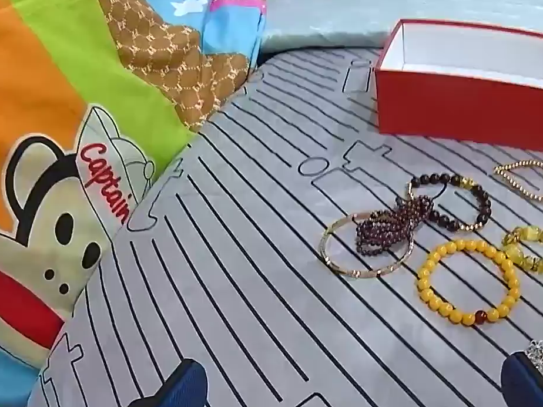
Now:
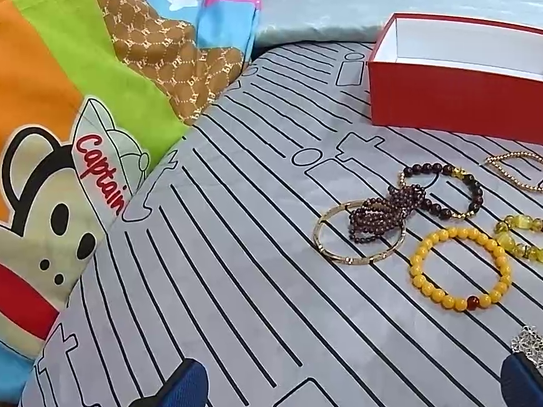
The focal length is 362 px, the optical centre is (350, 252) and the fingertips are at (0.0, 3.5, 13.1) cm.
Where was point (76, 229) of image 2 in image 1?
[80, 238]
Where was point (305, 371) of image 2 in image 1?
[311, 386]
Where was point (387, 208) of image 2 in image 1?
[394, 220]
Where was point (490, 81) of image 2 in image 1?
[497, 89]
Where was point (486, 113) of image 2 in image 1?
[494, 121]
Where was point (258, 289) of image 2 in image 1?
[264, 302]
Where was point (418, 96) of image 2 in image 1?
[425, 103]
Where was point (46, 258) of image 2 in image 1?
[51, 267]
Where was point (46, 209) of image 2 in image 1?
[50, 218]
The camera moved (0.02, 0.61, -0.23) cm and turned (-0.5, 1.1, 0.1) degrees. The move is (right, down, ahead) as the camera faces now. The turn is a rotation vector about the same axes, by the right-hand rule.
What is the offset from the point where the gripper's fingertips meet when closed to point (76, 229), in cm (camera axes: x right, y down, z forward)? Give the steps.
Same point in image 1: (80, 238)
Lens distortion: too large to triangulate
Estimated depth ≈ 24.1 cm
Right of the camera ≈ -23.3 cm
Down from the camera ≈ -1.9 cm
From the fingertips = (right, down, depth) - fingertips = (-23.3, -1.9, 24.1) - (0.0, 3.5, 13.1) = (-23.3, -5.4, 11.0) cm
Is that point where the fingertips would close? no
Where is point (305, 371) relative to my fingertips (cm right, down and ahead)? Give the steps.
Same point in image 1: (311, 386)
Lens distortion: too large to triangulate
Estimated depth ≈ 18.9 cm
Right of the camera ≈ -2.5 cm
Down from the camera ≈ 6.5 cm
From the fingertips = (right, down, depth) - fingertips = (-2.5, 6.5, 18.9) - (0.0, 3.5, 13.1) = (-2.5, 3.0, 5.8) cm
Is that point where the fingertips would close? no
